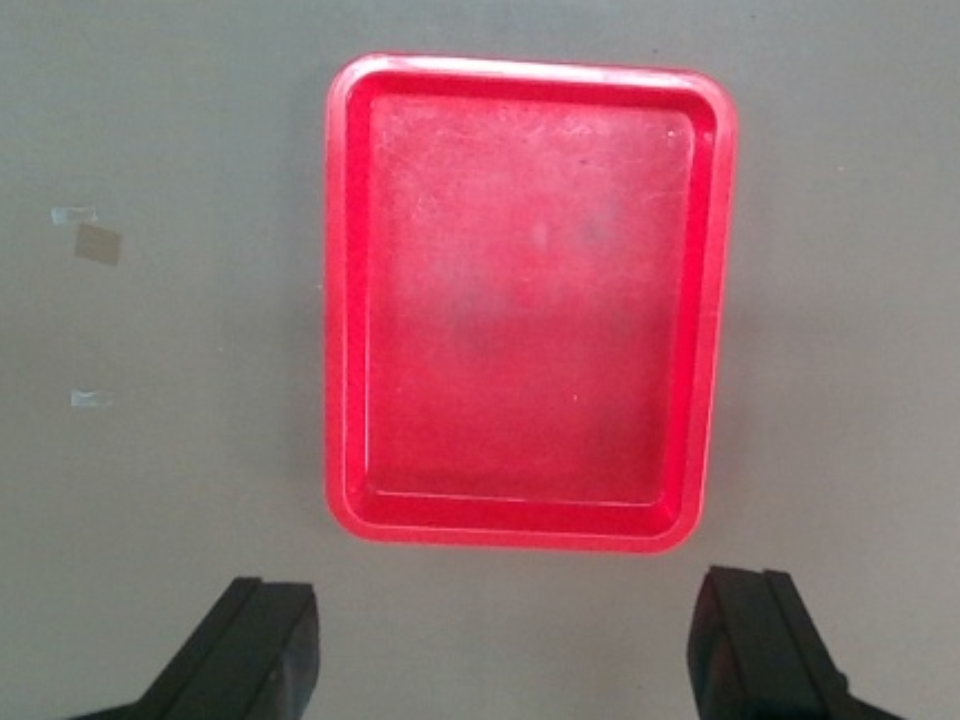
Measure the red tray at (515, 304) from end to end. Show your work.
Real size ≈ 32.9 cm
Edges: (510, 546), (534, 63)
Size in pixels = √((534 - 510)² + (546 - 63)²) = 484 px
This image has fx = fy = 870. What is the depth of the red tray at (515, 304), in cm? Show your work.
Distance = focal length · real size / size in pixels = 870 · 32.9 / 484 = 59.1 cm
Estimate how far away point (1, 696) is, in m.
0.659
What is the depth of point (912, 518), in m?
0.642
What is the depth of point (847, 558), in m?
0.648
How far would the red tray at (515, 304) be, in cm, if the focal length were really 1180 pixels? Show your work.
Distance = focal length · real size / size in pixels = 1180 · 32.9 / 484 = 80.2 cm
